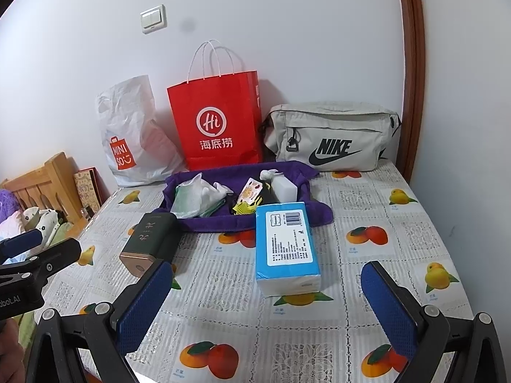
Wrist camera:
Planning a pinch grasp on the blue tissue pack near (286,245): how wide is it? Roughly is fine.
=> I'd estimate 9 centimeters.
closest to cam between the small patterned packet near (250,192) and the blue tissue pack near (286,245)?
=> I'd say the blue tissue pack.
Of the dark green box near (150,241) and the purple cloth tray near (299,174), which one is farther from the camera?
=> That would be the purple cloth tray.
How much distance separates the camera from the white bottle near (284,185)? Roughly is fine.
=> 45 centimeters or so.
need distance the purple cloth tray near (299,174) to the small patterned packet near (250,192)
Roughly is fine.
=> 13 centimeters or so.
